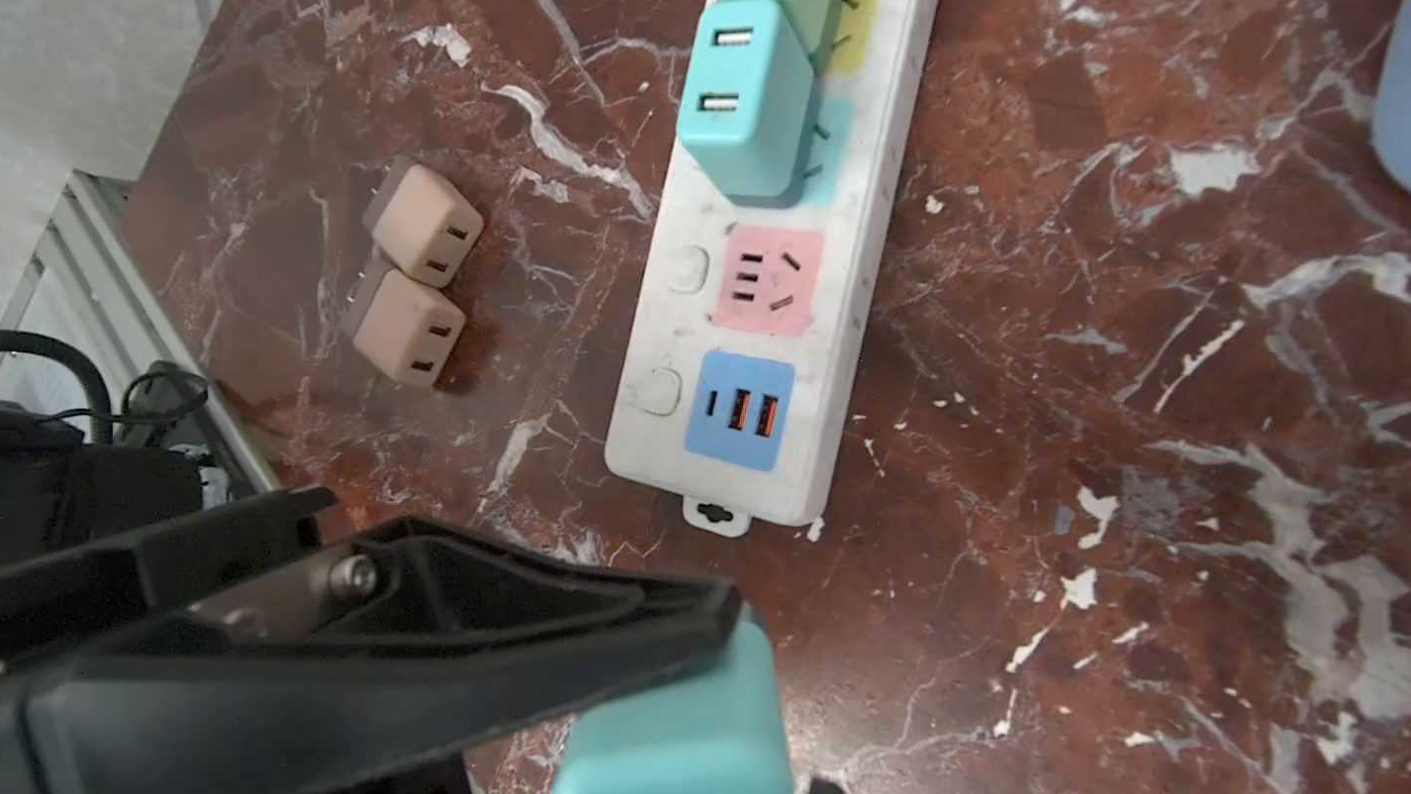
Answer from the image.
**Question:** Quick check: is the plug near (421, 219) too wide for fingers that open to 8 cm? Return JSON.
**Answer:** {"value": false}

**Question:** Compared with the blue socket cube near (744, 120), which side is the plug on in the image, left or right? Return JSON.
**Answer:** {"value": "left"}

**Question:** Would getting the plug to the blue socket cube near (744, 120) involve moving it closer to the camera or farther from the camera? Return JSON.
**Answer:** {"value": "closer"}

